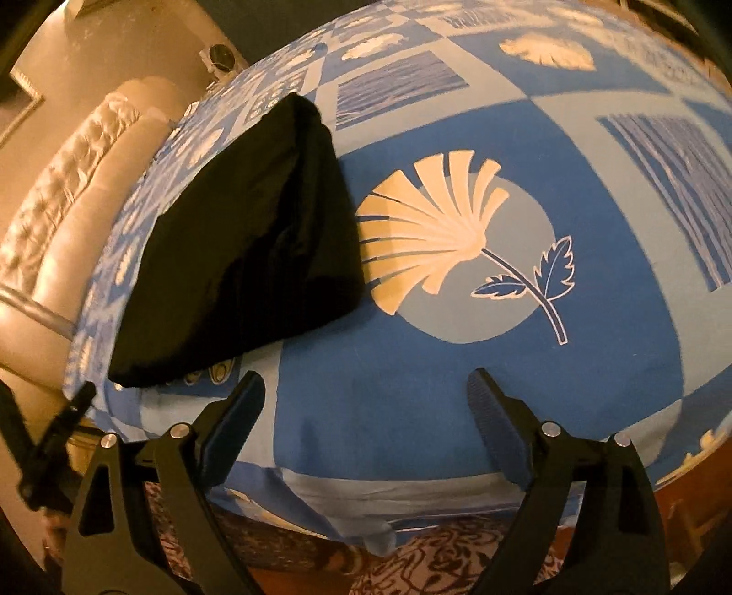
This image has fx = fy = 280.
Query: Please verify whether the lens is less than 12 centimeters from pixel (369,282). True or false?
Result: False
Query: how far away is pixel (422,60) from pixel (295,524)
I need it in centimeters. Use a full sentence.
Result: In the real scene, pixel (295,524) and pixel (422,60) are separated by 50.0 centimeters, point to point.
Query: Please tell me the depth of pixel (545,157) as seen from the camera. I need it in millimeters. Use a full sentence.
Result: In camera coordinates, pixel (545,157) has a depth of 148 millimeters.
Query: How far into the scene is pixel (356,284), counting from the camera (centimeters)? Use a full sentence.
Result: The estimated depth of pixel (356,284) from the camera is 16.4 centimeters.
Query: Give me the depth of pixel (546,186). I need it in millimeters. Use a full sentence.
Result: The z-distance from the camera to pixel (546,186) is 141 millimeters.
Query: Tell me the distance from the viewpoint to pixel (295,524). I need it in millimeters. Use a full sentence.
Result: The z-distance from the camera to pixel (295,524) is 127 millimeters.
